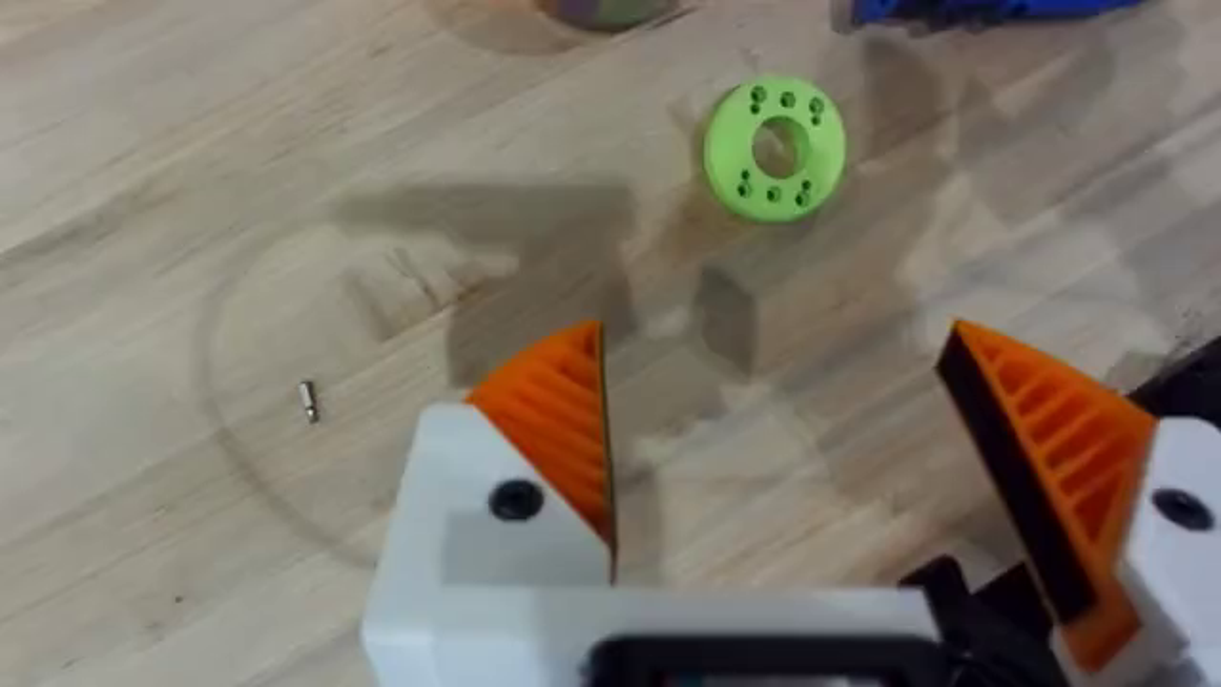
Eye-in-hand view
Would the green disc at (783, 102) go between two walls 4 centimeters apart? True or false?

False

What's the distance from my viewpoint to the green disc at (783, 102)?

Its depth is about 17 inches.

